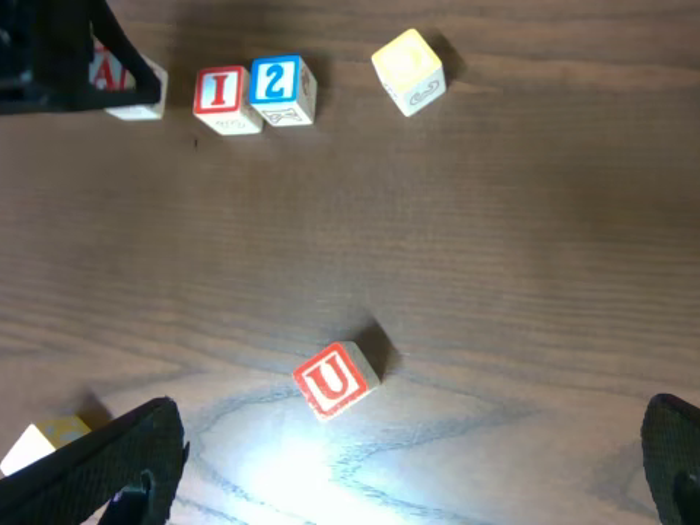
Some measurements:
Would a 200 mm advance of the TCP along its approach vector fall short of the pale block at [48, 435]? No.
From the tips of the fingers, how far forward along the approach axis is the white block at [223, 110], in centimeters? Close to 21.3 cm.
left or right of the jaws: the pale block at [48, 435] Going by the photo, left.
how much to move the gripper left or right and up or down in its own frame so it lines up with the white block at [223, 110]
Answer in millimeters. It's 107 mm left and 37 mm up.
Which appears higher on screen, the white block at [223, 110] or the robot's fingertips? In the picture, the white block at [223, 110] appears higher than the robot's fingertips.
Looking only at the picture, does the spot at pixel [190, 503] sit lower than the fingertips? Yes.
